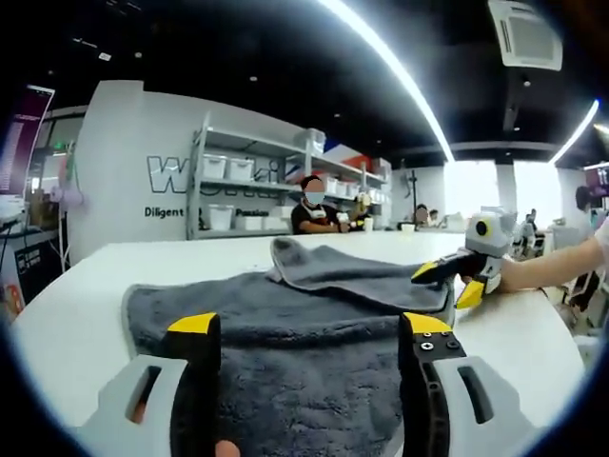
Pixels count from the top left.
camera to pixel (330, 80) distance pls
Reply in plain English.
About 2.21 metres.
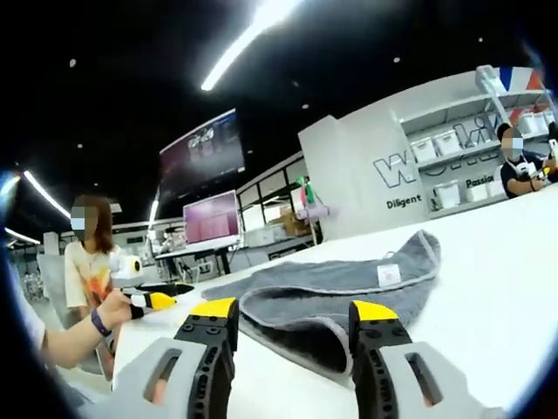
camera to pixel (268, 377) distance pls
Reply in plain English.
About 0.12 metres.
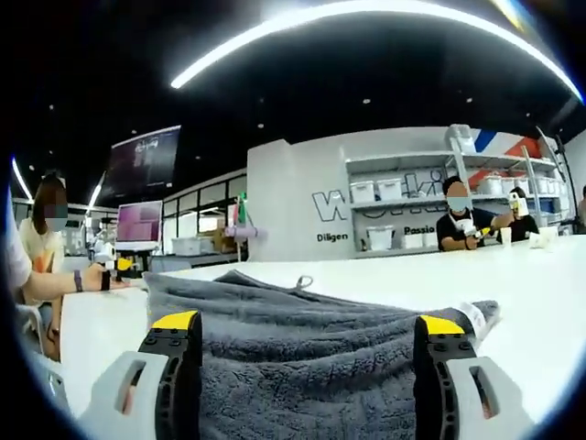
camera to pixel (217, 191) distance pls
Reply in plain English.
About 4.31 metres.
